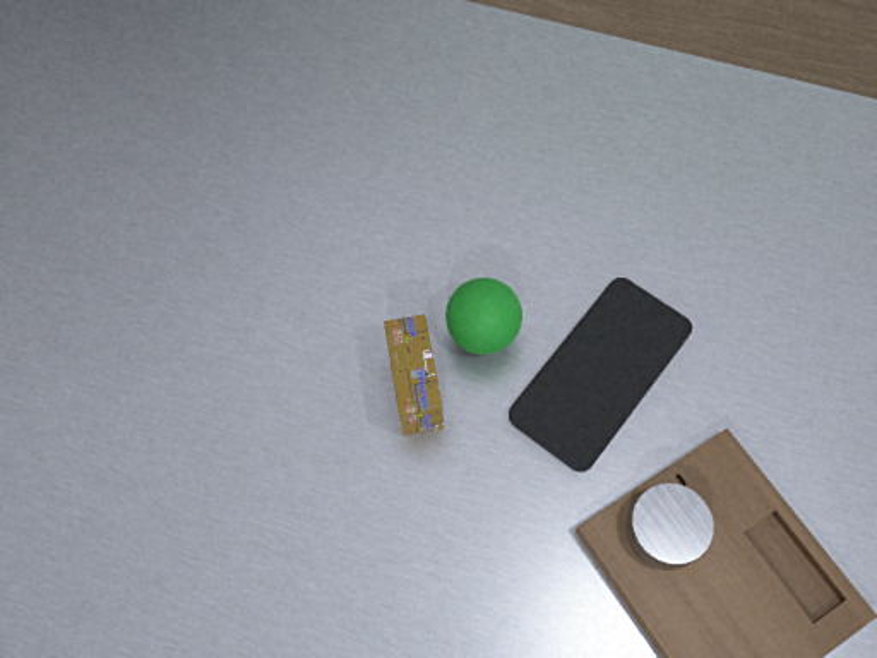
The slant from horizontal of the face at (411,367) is 0°.
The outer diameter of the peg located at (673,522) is 0.052 metres.
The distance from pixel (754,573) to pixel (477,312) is 0.253 metres.
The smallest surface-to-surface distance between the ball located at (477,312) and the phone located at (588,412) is 0.030 metres.
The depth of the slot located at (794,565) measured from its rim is 0.011 metres.
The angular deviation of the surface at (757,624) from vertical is 90°.
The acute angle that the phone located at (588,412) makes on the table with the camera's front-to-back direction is 42°.
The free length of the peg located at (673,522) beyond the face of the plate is 0.027 metres.
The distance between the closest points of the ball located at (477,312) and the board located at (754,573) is 0.133 metres.
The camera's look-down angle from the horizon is 66°.
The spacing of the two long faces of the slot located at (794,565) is 0.029 metres.
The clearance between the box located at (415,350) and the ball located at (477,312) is 0.015 metres.
